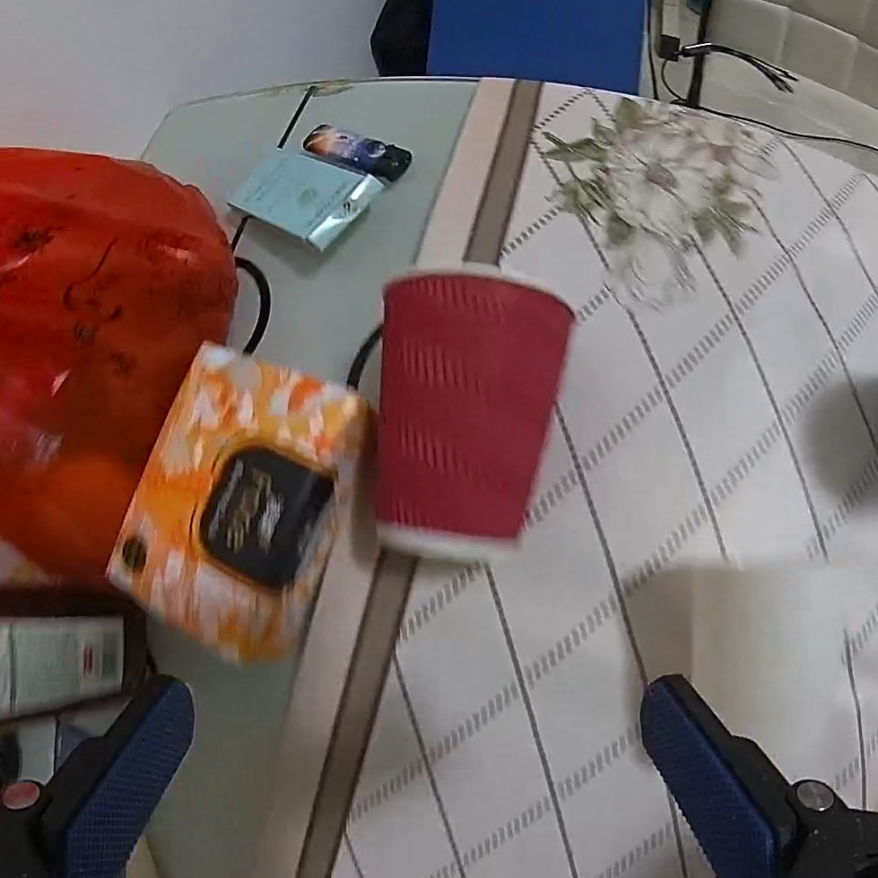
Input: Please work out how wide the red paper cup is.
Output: 3.0 in
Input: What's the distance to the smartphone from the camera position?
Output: 12.0 in
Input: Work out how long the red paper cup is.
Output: 5.0 in
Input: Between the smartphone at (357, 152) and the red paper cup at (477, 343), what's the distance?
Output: 7.9 in
